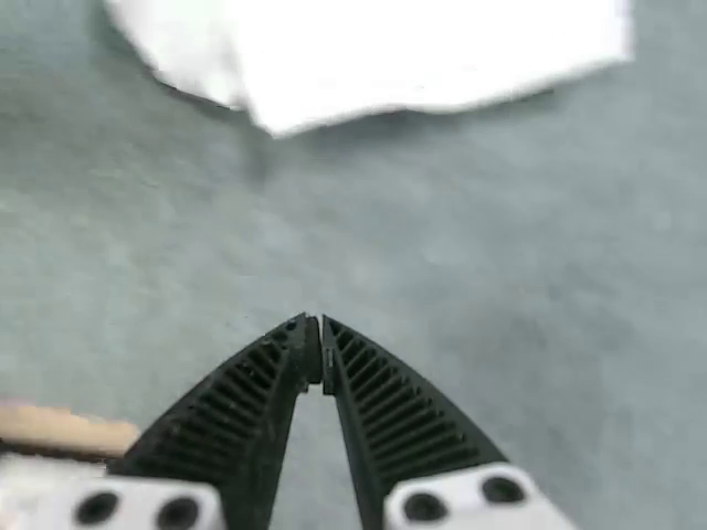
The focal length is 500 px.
Operator: The spot at (246, 284) vs the spot at (424, 22): is the first one nearer the camera?
a) Yes
b) No
Robot: b
Operator: Estimate the distance from the camera to the spot at (646, 119).
a) 12 in
b) 17 in
c) 9 in
Robot: c
Operator: distance from camera to the spot at (685, 89)?
a) 2 in
b) 4 in
c) 1 in
d) 9 in
Robot: d
Operator: Find the real distance, not the image one, between the spot at (646, 119) and the spot at (136, 71).
a) 58 in
b) 31 in
c) 16 in
d) 8 in
Robot: d
Operator: Please determine how far apart the spot at (424, 22) and the spot at (98, 275) are.
a) 7 in
b) 14 in
c) 3 in
d) 2 in
Robot: a
Operator: Kindly provide the distance between the spot at (685, 89) and the spot at (246, 284).
a) 14 in
b) 37 in
c) 8 in
d) 23 in
Robot: c
